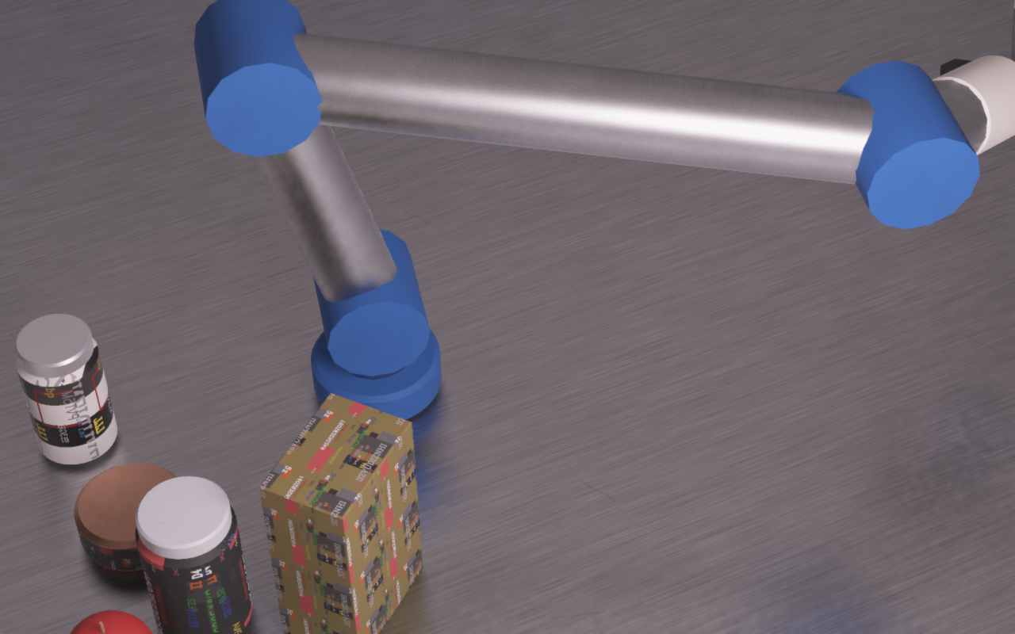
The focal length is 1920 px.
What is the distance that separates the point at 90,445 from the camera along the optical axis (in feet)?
4.98

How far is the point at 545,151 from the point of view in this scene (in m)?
1.80

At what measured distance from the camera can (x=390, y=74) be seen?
131.8cm

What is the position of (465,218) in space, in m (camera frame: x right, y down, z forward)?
(-0.038, -0.089, 1.734)

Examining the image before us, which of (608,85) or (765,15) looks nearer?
(608,85)

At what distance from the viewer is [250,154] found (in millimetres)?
1343

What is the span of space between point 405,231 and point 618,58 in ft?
1.05

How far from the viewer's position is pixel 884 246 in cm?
169.8

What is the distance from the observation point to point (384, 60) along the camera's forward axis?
132.2cm

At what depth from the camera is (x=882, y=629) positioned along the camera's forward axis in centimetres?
140.6

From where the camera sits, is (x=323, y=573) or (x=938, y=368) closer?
(x=323, y=573)

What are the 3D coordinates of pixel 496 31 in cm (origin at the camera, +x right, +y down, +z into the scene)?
(-1.2, -28.8, 193.4)

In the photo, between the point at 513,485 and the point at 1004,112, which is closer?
the point at 1004,112

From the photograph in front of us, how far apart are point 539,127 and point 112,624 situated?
45.8cm

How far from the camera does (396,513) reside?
136.5 cm

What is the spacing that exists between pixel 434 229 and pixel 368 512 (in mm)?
463

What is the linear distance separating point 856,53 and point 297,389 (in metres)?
0.68
